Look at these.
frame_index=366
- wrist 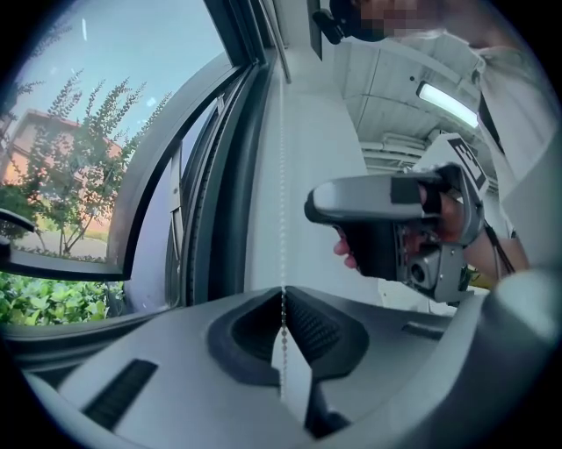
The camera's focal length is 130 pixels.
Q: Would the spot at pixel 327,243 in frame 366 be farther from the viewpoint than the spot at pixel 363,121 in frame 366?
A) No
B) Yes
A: A
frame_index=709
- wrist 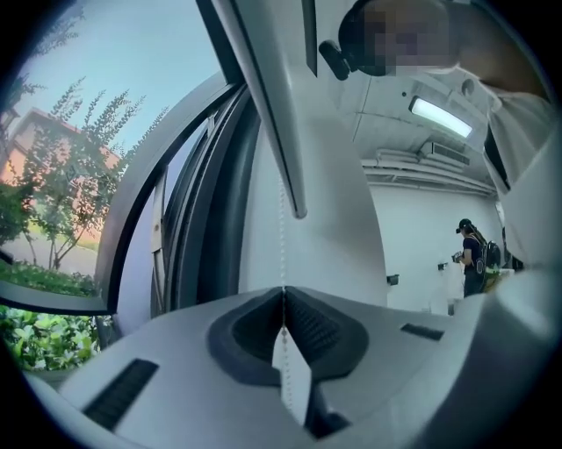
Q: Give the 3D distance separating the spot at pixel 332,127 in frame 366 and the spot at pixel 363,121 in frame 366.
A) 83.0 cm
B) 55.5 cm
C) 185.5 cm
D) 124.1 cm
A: C
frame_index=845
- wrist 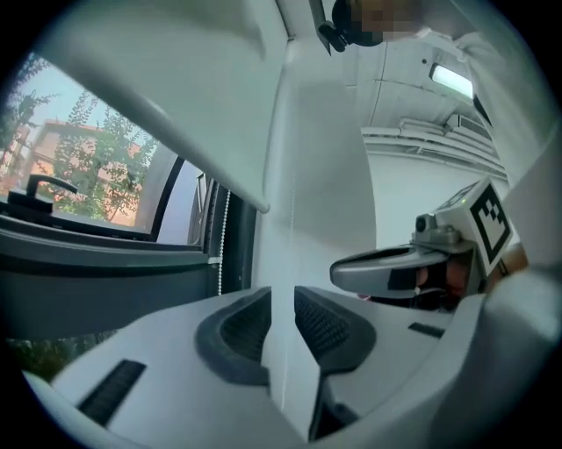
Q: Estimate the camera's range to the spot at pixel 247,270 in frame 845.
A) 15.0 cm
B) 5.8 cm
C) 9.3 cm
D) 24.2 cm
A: D
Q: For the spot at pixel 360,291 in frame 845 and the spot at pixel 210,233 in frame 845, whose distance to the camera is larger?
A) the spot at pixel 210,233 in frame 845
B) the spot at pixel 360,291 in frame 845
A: A
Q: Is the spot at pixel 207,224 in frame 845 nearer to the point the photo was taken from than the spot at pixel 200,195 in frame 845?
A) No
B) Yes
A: B
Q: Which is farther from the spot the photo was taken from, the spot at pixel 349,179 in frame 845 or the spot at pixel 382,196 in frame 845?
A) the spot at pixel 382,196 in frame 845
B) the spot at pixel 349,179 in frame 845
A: A
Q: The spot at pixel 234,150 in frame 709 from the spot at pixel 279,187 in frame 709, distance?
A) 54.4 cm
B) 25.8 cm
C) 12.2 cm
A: C
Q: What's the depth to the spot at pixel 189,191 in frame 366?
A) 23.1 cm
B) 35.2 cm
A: A
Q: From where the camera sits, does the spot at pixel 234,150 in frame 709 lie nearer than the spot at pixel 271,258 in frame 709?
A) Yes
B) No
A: B
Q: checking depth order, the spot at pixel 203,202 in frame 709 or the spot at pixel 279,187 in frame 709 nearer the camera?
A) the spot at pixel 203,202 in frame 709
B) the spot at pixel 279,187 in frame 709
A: A
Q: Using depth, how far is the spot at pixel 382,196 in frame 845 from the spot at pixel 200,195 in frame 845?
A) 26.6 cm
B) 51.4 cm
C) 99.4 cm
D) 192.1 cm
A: D
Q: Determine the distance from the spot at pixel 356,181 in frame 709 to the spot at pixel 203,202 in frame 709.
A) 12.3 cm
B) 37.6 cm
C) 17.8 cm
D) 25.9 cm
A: D
